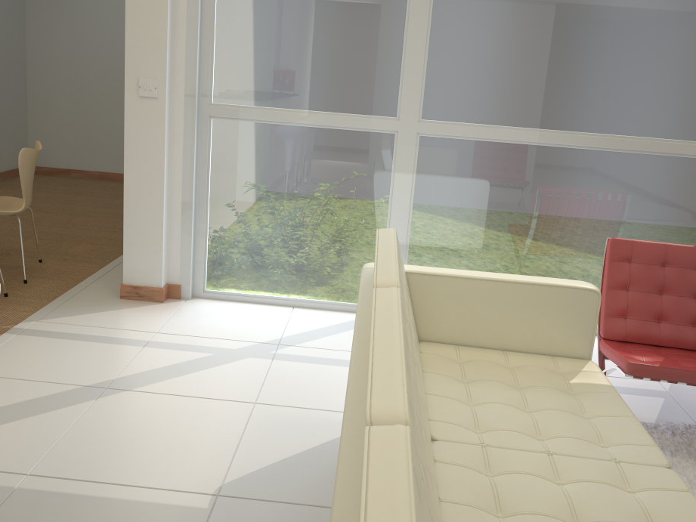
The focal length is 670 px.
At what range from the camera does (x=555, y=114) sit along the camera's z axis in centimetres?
401

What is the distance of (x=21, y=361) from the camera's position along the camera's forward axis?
3335mm

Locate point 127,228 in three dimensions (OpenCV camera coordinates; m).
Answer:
(-1.39, -0.20, 4.18)

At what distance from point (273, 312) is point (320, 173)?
3.06ft

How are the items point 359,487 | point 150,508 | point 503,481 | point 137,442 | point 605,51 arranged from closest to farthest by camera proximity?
point 359,487
point 503,481
point 150,508
point 137,442
point 605,51

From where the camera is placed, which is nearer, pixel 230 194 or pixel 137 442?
pixel 137 442

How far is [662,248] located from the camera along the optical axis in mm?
3316

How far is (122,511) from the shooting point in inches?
91.3

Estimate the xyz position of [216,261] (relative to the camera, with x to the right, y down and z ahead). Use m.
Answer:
(-0.86, 0.00, 4.37)

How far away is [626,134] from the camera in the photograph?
402 centimetres

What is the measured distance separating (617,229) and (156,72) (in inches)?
117

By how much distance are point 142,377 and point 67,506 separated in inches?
39.2

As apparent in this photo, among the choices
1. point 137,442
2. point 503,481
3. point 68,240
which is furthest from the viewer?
point 68,240

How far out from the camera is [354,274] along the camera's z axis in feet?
14.2

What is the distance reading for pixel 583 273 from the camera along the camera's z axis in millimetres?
4260

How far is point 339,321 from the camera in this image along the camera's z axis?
422 cm

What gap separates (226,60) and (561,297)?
8.15 feet

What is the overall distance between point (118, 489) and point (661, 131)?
351 centimetres

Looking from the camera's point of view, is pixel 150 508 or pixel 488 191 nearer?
pixel 150 508

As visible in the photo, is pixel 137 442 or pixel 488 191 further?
pixel 488 191

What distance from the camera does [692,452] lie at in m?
3.00

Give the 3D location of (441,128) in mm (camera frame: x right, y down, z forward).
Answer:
(573, -814, 4056)

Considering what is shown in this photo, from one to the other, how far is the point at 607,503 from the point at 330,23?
3.06 metres
